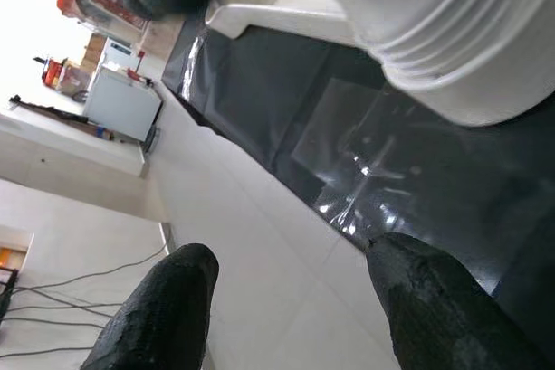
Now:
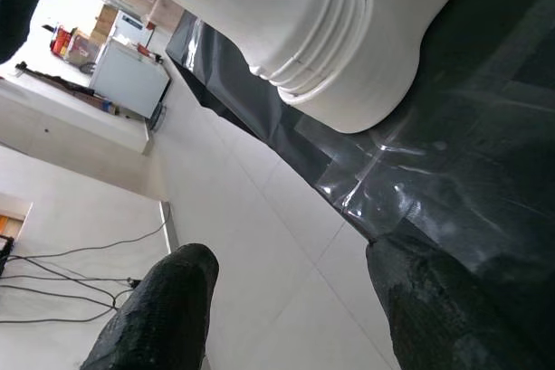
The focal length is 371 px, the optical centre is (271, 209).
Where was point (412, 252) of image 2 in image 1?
on the gripper
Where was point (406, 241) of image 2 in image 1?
on the gripper
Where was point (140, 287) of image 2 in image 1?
on the gripper
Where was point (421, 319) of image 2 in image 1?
on the gripper
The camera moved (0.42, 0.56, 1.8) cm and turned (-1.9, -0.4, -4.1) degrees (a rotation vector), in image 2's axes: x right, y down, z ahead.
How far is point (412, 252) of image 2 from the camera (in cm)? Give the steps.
Match in image 1: it moves with the camera, so can't triangulate
Depth by eye ≈ 8.0 cm
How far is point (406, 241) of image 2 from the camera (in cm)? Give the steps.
Match in image 1: it moves with the camera, so can't triangulate
Depth by eye ≈ 8.6 cm
